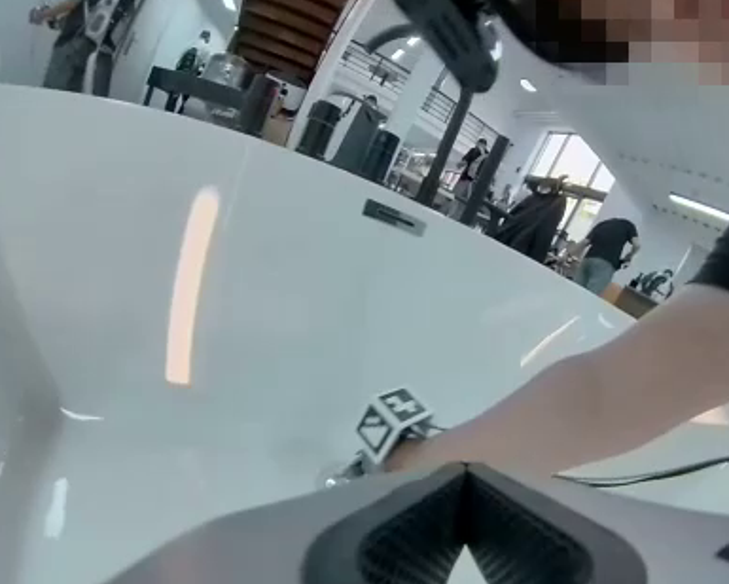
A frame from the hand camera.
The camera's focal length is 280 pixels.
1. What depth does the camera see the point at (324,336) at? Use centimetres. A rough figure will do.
52
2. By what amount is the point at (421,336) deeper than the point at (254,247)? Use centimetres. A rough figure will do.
13
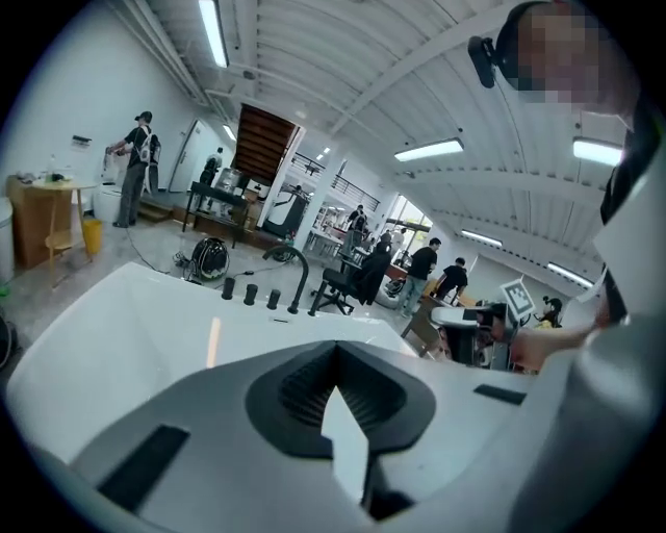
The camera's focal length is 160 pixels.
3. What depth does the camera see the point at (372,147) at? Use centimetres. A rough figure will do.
271
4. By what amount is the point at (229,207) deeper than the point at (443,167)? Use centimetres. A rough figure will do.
35
